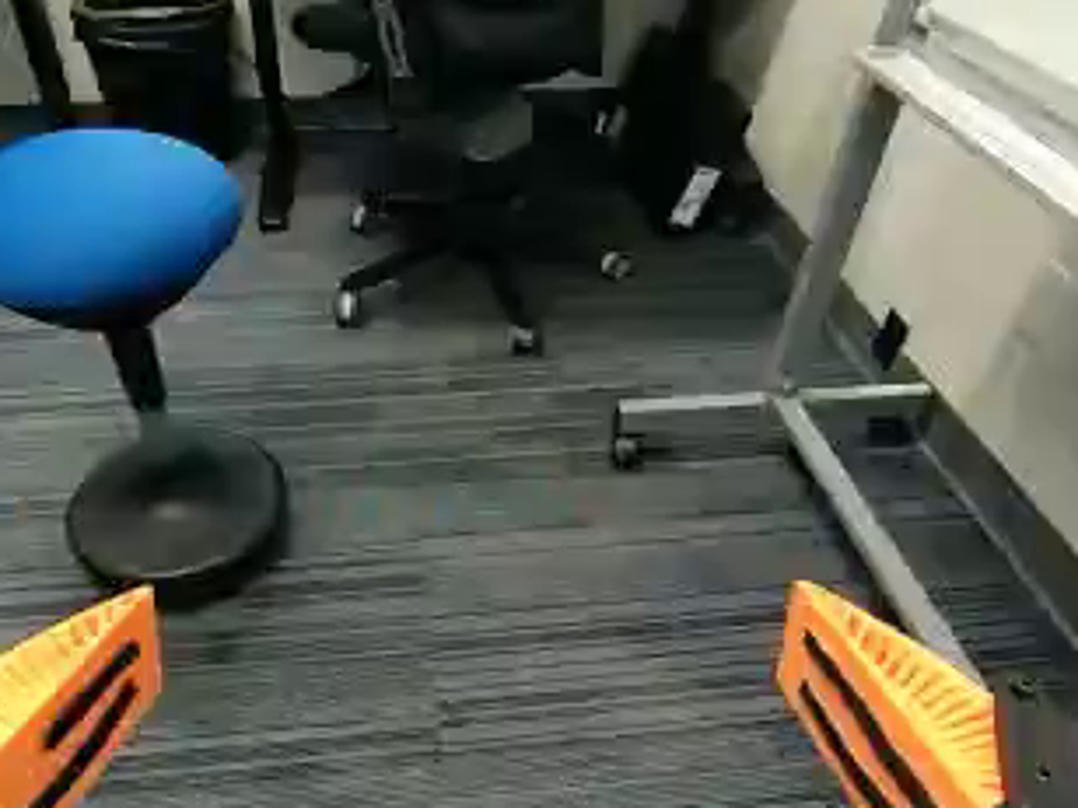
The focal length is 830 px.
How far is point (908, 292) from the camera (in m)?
1.470
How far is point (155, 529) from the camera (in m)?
1.175
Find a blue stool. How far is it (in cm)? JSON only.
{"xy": [82, 229], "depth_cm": 82.8}
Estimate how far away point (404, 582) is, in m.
1.221
